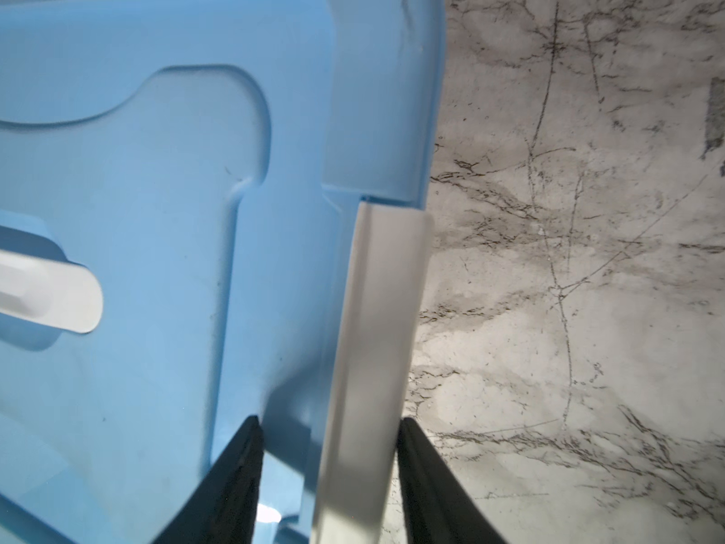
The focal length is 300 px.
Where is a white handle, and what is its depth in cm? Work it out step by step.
Location: (46, 291)
Opposite edges: (6, 314), (22, 254)
Apparent span = sqrt((22 - 6)^2 + (314 - 254)^2) = 62 px
Real span: about 2.6 cm
Depth = focal length * real span / apparent span = 300 * 2.6 / 62 = 12.6 cm
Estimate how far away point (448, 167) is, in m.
0.238
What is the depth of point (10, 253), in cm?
12.6
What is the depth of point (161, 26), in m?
0.100
